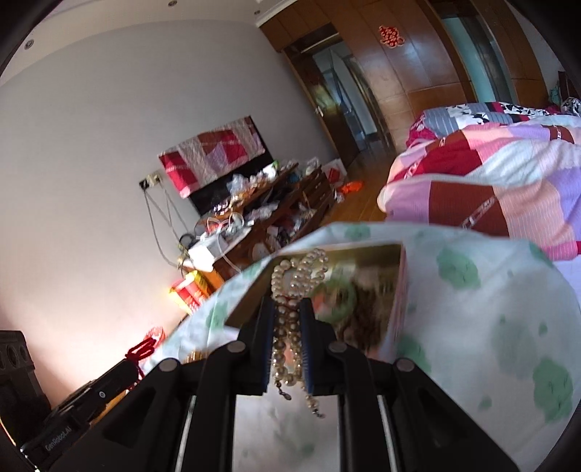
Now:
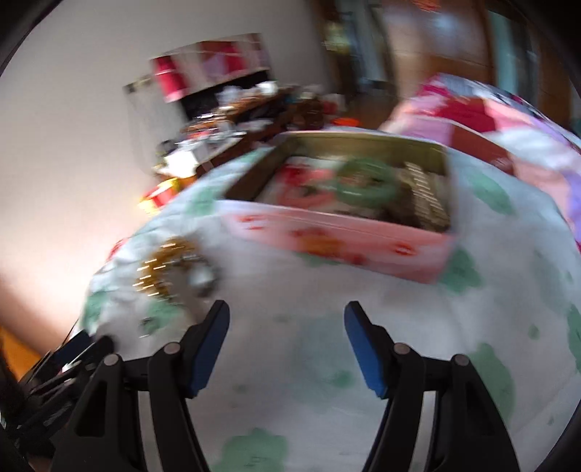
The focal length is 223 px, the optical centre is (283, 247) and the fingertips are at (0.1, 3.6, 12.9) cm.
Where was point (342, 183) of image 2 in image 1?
[316, 305]
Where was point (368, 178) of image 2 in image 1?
[335, 296]
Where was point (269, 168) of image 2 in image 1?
[261, 290]
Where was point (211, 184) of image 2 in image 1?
[221, 300]
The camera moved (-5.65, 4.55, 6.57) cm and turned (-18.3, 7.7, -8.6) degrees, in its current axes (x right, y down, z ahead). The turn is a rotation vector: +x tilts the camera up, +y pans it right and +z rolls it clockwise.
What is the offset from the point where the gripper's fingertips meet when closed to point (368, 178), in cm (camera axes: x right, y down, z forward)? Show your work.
Same point in image 1: (335, 296)
Lens distortion: too large to triangulate
Depth ≈ 18.9 cm
Right of the camera ≈ 7.9 cm
Down from the camera ≈ -6.4 cm
From the fingertips = (right, down, depth) − fingertips = (7.9, -6.4, 18.9) − (0.1, 3.6, 12.9) = (7.8, -10.0, 6.0) cm
Is that point where the fingertips would close? no
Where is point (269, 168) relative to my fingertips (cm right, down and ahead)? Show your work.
Same point in image 1: (261, 290)
Lens distortion: too large to triangulate
Depth ≈ 26.8 cm
Right of the camera ≈ -1.8 cm
Down from the camera ≈ -9.9 cm
From the fingertips = (right, down, depth) − fingertips = (-1.8, -9.9, 26.8) − (0.1, 3.6, 12.9) = (-1.9, -13.5, 13.9) cm
Is that point where the fingertips would close? no
